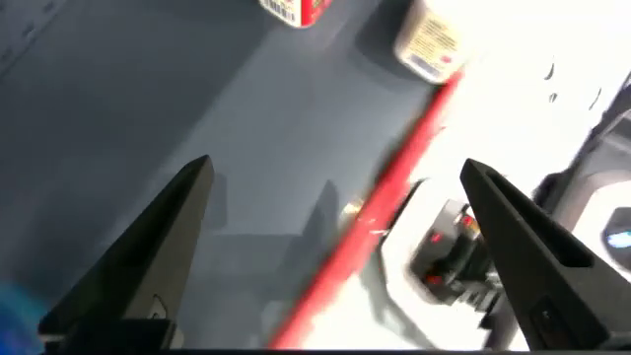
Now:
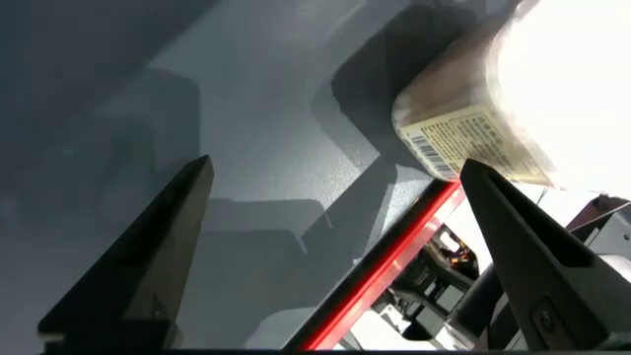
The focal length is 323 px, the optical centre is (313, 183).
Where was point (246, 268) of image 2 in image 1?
[306, 186]
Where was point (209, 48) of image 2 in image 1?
[264, 66]
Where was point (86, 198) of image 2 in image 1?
[210, 159]
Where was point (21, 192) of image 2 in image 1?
[178, 161]
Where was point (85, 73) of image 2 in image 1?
[201, 92]
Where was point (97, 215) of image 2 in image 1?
[217, 167]
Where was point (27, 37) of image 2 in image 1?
[172, 81]
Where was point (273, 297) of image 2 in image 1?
[325, 202]
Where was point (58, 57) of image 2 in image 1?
[187, 87]
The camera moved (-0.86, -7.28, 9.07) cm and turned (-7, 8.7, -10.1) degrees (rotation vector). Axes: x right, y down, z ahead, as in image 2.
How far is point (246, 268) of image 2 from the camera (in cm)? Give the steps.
Match in image 1: (306, 186)
Lens distortion: small
Without the rotation = (306, 186) rotated by (7, -8.7, 10.1) degrees = (259, 141)
Disparity in y = 141 − 268 = -127 px
Pixels from centre = 141 − 183 = -42 px
Depth = (focal length × move down − pixels from centre × move ahead) ÷ disparity = (323 × (-7.28) − (-42) × 9.07) ÷ (-127) = (-2351.44 − (-380.94)) ÷ (-127) = -1970.5 ÷ (-127) = 15.5 cm
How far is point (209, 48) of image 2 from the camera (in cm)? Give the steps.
Match in image 1: (264, 66)
Lens distortion: small
Without the rotation = (264, 66) rotated by (7, -8.7, 10.1) degrees = (235, 2)
Disparity in y = 2 − 48 = -46 px
Pixels from centre = 2 − 183 = -181 px
Depth = (focal length × move down − pixels from centre × move ahead) ÷ disparity = (323 × (-7.28) − (-181) × 9.07) ÷ (-46) = (-2351.44 − (-1641.67)) ÷ (-46) = -709.77 ÷ (-46) = 15.4 cm
